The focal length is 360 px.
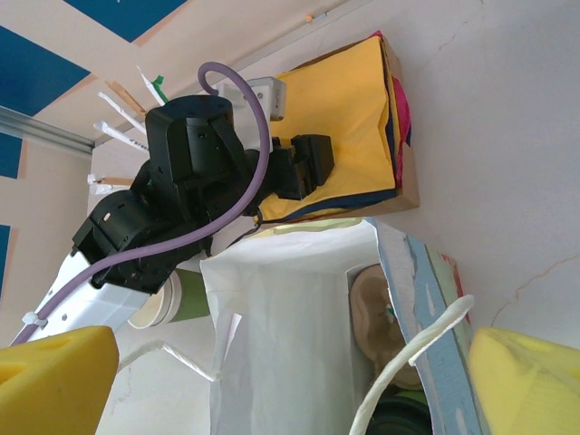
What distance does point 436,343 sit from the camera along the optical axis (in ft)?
0.713

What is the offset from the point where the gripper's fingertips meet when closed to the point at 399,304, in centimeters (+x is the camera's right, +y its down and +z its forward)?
(4.9, 0.6, 6.8)

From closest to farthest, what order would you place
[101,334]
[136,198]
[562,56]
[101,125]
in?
1. [101,334]
2. [136,198]
3. [562,56]
4. [101,125]

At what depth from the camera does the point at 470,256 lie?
377 mm

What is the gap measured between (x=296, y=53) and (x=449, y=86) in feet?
0.834

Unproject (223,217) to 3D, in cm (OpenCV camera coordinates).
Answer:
(-5.1, 0.0, 28.0)

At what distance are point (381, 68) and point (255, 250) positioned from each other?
0.300 meters

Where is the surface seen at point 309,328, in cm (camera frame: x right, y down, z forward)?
(1.9, 10.0, 32.2)

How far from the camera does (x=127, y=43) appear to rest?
615mm

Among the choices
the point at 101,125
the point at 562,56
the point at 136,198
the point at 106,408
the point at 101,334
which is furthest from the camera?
the point at 106,408

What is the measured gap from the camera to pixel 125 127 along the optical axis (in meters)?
0.832

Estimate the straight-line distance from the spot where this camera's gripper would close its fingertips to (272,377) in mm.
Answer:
192

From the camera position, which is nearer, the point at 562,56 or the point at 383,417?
the point at 383,417

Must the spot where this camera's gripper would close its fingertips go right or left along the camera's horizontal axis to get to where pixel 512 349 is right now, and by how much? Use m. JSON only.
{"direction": "right", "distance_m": 0.048}

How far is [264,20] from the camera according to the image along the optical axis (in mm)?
587

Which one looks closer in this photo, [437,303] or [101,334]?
[101,334]

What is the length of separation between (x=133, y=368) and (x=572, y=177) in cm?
71.2

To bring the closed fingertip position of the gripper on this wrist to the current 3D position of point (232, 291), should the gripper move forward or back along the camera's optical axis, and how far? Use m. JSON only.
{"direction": "forward", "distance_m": 0.137}

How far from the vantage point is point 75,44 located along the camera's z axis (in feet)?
2.000

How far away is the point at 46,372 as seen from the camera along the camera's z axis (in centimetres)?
6.9

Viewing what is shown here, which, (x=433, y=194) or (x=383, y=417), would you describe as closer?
(x=383, y=417)

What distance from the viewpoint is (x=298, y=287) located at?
0.315m

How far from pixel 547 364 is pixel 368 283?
0.330 meters

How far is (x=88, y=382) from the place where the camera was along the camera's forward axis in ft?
0.272

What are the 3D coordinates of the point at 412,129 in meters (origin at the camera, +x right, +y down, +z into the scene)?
(0.153, -0.109, 0.438)

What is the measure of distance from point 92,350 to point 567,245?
0.398 metres

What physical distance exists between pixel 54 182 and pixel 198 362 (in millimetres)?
603
